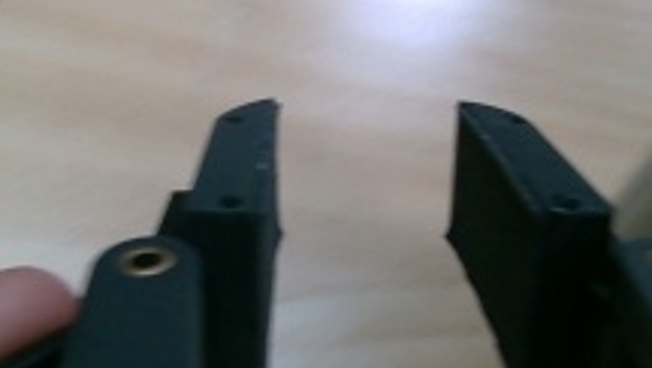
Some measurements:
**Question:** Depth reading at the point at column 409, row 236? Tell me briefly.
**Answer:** That's 190 millimetres.

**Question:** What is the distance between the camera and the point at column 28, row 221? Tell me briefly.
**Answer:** Somewhere near 167 millimetres.

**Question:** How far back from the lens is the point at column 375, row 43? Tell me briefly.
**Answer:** That's 231 millimetres.

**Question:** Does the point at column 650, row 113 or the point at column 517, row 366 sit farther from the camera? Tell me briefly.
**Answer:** Looks like the point at column 650, row 113.

